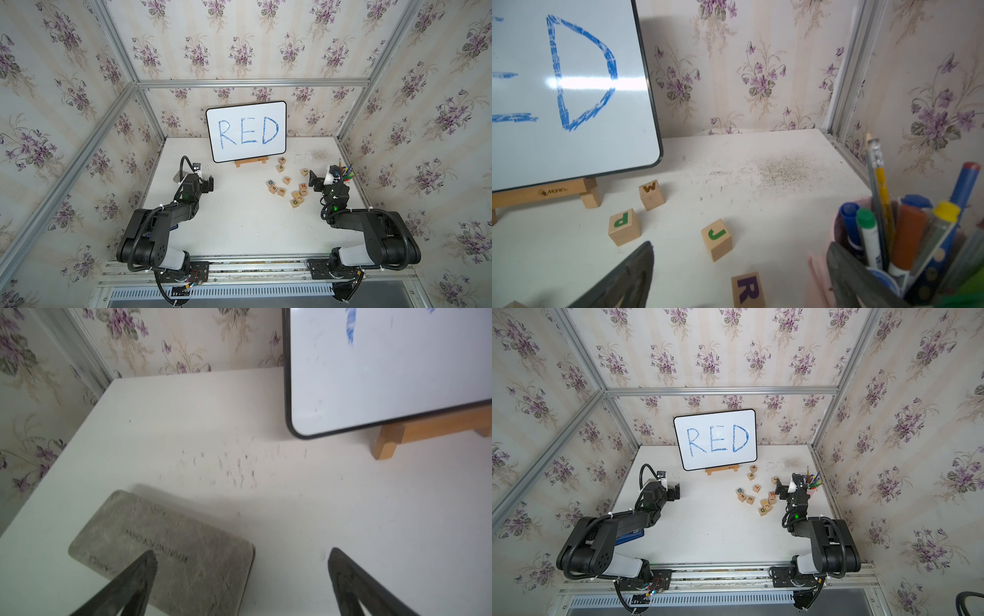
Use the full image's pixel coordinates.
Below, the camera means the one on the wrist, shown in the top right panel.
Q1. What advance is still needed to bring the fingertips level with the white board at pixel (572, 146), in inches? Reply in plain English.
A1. The approach-axis offset between the TCP and the white board at pixel (572, 146) is 7.1 inches.

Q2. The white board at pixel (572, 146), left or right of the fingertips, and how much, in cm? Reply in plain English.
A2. The left/right gap between the gripper fingers and the white board at pixel (572, 146) measures 26.4 centimetres to the left.

